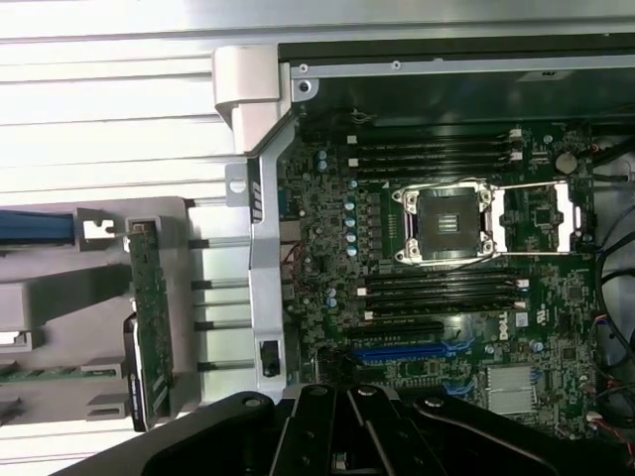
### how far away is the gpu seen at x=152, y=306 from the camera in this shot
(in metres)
About 0.318 metres.

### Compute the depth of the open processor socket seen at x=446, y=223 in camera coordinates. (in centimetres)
I'd estimate 36.1 centimetres.

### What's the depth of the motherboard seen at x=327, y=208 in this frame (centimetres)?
The depth is 35.9 centimetres.

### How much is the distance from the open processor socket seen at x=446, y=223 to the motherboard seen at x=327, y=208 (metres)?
It comes to 0.111 metres.

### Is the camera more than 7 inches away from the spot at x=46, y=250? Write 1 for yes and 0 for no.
1

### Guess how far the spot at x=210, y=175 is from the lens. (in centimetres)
Roughly 37.3 centimetres.

